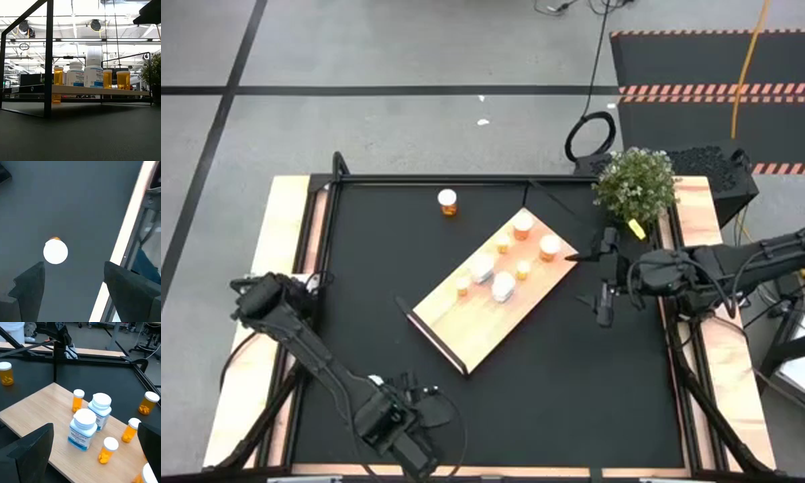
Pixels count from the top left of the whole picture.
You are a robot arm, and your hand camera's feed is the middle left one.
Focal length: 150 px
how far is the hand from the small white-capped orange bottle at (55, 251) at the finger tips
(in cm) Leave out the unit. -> 5
